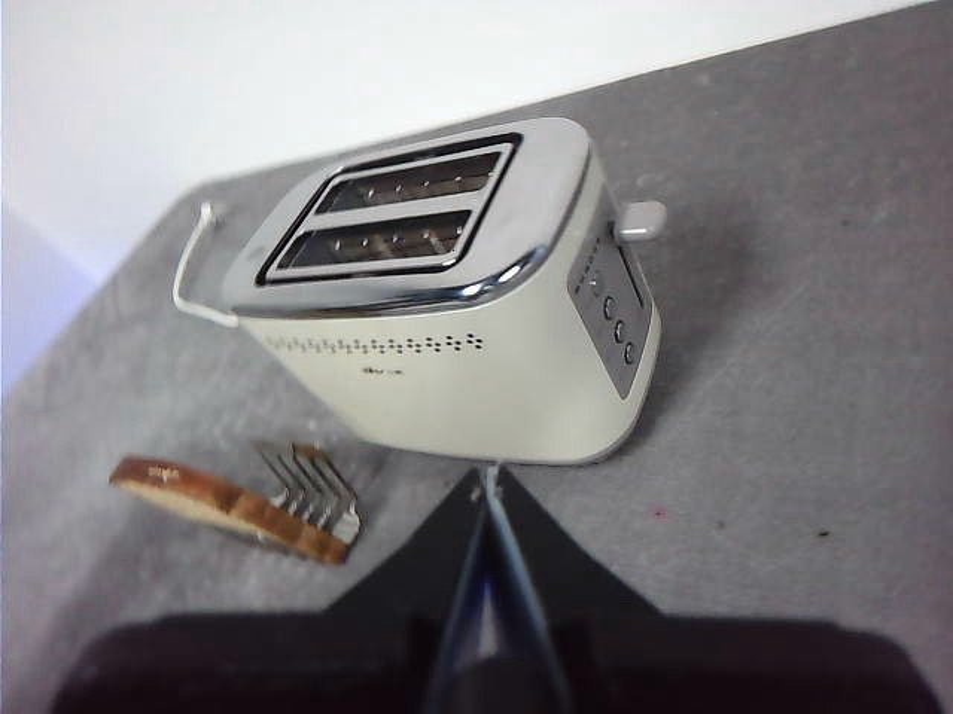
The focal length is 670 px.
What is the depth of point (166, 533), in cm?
59.7
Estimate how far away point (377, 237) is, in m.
0.43
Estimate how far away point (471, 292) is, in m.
0.33
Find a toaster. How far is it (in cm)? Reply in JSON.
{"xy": [448, 286], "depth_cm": 33.9}
